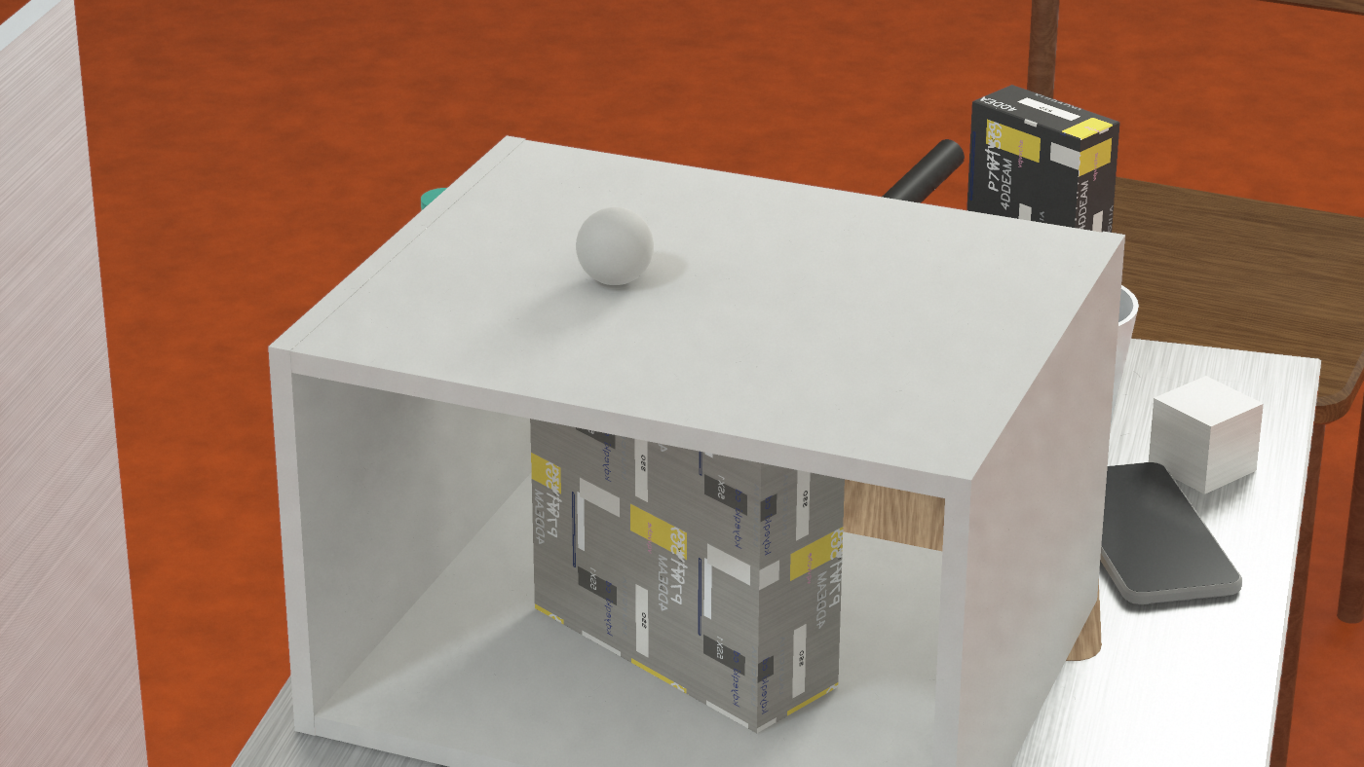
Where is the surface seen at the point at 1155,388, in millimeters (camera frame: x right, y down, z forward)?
(303, 3, 1945)

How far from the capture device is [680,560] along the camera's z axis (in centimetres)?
157.5

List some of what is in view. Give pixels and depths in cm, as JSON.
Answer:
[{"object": "block", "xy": [1205, 434], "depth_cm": 180.9}, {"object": "phone", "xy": [1159, 540], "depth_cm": 176.0}]

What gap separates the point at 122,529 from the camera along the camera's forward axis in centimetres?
228.8

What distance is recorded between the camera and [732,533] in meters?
1.537

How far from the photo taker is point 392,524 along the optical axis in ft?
5.390

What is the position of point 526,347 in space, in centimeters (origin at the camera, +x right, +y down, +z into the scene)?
(-7.6, -1.7, 149.5)

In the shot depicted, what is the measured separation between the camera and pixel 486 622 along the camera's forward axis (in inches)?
65.88

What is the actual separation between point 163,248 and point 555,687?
258.1 cm

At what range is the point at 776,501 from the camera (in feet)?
4.994

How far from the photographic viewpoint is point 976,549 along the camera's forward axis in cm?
141.3

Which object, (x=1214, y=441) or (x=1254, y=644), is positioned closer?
(x=1254, y=644)

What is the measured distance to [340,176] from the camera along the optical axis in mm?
4308

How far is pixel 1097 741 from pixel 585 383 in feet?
1.149

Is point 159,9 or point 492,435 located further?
point 159,9

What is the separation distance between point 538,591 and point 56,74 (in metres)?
0.626

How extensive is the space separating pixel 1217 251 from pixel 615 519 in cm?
153.7

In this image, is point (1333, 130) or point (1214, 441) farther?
point (1333, 130)
